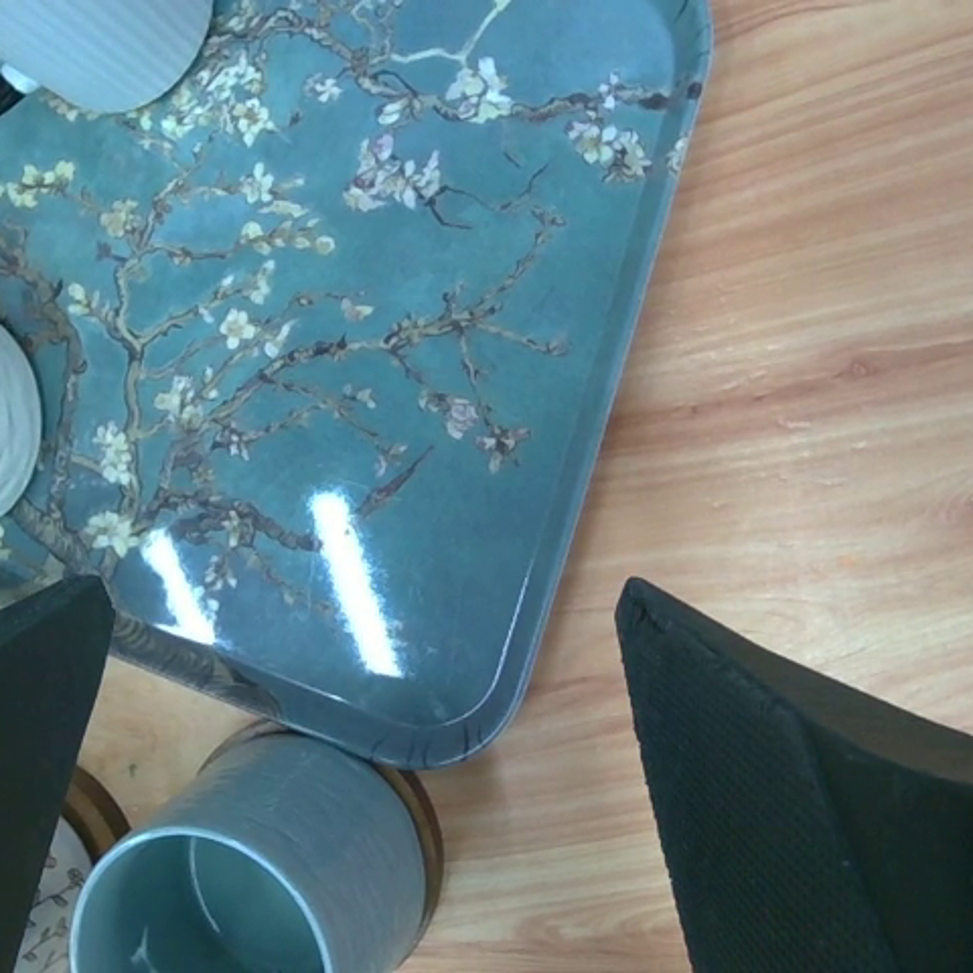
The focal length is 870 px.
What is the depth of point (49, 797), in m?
0.124
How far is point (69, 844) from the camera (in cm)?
36.3
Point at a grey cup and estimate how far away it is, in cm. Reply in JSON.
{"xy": [254, 850], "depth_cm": 25.7}
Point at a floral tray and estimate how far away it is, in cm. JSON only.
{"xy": [309, 264], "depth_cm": 34.2}
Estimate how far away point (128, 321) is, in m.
0.366
